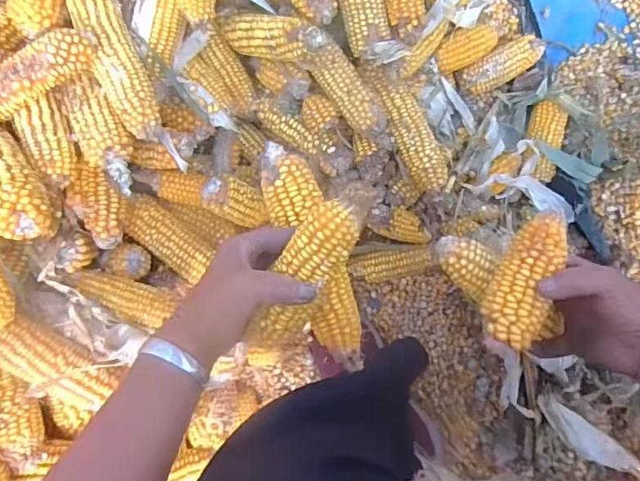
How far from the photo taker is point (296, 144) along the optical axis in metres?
0.59

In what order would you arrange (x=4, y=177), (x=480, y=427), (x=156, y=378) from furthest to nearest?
(x=480, y=427) > (x=4, y=177) > (x=156, y=378)

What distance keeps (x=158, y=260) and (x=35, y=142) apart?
18.2 centimetres

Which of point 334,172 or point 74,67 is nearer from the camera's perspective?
point 74,67

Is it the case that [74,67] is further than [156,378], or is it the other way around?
[74,67]

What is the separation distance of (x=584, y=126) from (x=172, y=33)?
0.55m

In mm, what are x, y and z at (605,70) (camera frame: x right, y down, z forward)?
(415, -246, 631)

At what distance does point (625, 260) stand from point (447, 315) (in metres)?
0.26

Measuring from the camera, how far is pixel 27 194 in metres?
0.43

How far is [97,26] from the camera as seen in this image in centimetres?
49.1

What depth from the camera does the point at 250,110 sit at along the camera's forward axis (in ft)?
1.95

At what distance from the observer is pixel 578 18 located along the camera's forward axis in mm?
642

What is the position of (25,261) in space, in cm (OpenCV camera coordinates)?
(-31.3, 2.0, 53.5)

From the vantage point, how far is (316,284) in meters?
0.38

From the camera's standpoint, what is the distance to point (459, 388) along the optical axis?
66.7cm

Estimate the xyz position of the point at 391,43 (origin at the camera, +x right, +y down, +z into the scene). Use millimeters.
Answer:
(85, -232, 527)

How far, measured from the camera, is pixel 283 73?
1.840 feet

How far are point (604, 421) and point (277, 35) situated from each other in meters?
0.64

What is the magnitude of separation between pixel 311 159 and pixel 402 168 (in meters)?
0.12

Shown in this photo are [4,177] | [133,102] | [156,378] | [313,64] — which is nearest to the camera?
[156,378]

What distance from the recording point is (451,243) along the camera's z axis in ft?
1.38

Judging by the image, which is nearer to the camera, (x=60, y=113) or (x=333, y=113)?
(x=60, y=113)

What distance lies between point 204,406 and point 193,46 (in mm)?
466
